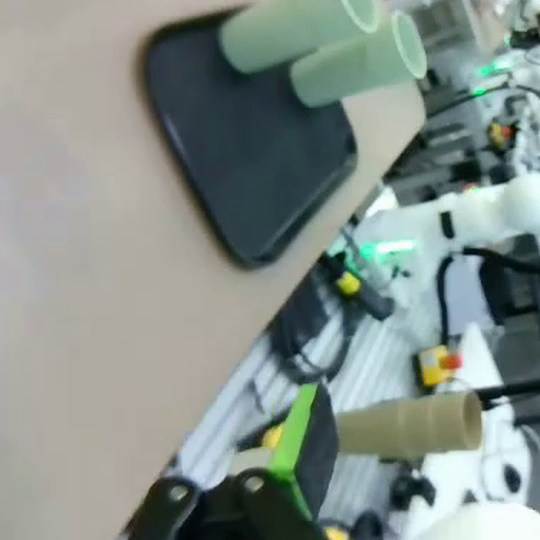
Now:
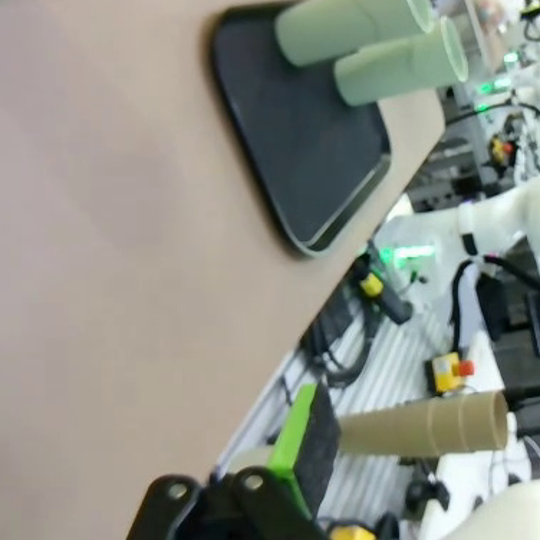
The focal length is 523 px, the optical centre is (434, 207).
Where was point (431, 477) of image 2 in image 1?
[415, 473]
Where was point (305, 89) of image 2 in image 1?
[256, 96]
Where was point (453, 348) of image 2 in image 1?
[441, 340]
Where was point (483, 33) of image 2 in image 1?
[477, 16]
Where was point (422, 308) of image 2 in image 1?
[408, 302]
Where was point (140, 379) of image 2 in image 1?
[78, 401]
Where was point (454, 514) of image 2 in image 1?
[439, 510]
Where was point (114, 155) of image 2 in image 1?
[44, 189]
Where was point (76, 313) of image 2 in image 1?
[13, 343]
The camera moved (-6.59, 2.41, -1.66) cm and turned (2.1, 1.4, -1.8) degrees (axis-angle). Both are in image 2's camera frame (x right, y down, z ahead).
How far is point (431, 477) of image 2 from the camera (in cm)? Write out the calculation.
Same point in image 1: (415, 473)
Lens distortion: too large to triangulate
Estimated depth ≈ 88.0 cm
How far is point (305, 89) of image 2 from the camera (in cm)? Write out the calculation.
Same point in image 1: (256, 96)
Lens distortion: too large to triangulate
Estimated depth ≈ 58.7 cm
